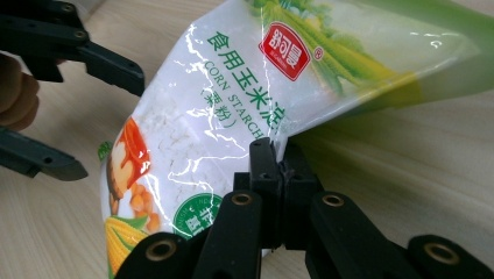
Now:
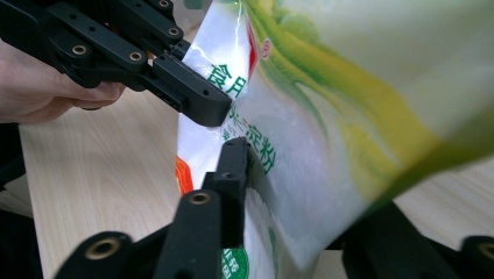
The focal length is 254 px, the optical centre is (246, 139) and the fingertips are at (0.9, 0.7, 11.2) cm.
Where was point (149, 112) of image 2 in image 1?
[66, 108]
